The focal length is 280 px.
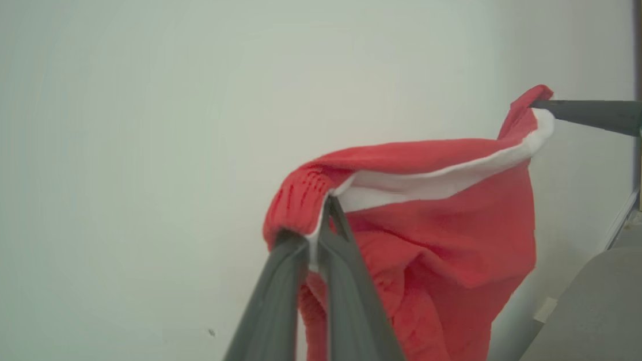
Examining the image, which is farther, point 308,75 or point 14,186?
point 308,75

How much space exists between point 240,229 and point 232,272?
41mm

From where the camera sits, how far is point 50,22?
212 millimetres

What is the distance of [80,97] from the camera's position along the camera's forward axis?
20.3 centimetres

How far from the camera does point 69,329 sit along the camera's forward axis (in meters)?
0.19

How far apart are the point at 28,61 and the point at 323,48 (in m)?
0.27

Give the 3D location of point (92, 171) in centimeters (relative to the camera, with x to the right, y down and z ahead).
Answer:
(-17.5, -0.7, 20.4)

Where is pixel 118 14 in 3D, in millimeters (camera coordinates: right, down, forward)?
(-176, -146, 235)

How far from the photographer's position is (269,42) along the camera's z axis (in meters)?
0.29

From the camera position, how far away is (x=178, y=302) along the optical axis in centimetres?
23.3

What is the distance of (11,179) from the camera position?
0.18m

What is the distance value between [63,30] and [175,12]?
0.09 meters

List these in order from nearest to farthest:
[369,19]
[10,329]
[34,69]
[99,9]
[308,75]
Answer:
[10,329] → [34,69] → [99,9] → [308,75] → [369,19]

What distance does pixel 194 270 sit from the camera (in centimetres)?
24.0

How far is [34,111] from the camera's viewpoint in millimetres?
186

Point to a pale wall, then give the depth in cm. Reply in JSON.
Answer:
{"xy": [114, 144], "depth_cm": 21.2}

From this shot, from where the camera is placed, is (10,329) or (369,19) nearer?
(10,329)

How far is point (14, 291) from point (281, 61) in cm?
29.4
